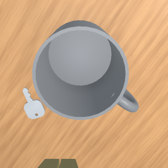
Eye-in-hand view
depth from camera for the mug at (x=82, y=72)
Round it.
0.31 metres

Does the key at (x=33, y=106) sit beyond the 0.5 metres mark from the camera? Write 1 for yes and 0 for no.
0

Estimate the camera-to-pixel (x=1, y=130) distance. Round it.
0.34 metres

